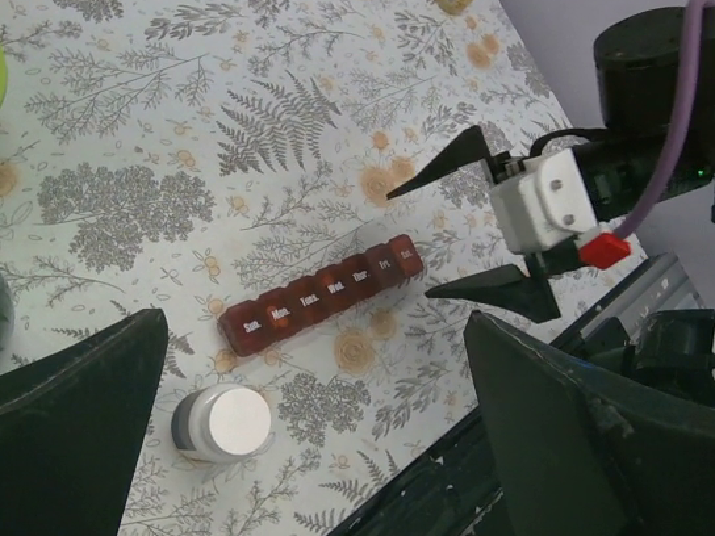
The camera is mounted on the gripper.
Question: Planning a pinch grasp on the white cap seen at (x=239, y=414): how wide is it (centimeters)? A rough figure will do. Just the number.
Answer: 4

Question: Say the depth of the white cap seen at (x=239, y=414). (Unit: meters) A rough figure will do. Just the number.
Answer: 0.31

